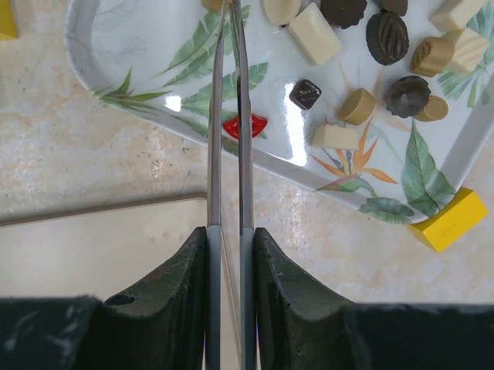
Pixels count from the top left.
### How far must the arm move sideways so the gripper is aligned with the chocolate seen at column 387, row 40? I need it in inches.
About 4.1 inches to the right, I think.

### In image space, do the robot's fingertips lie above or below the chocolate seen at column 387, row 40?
The robot's fingertips appear below the chocolate seen at column 387, row 40 in the image.

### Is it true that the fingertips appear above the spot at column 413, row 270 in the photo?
Yes.

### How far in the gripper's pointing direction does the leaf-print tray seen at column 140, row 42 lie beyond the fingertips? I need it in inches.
Looks like 5.8 inches.

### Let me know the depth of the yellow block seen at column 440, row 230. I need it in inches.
The camera is 10.2 inches from the yellow block seen at column 440, row 230.

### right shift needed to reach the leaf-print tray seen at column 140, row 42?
No

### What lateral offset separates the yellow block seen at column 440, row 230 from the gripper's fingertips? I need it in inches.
From here, 6.3 inches to the right.

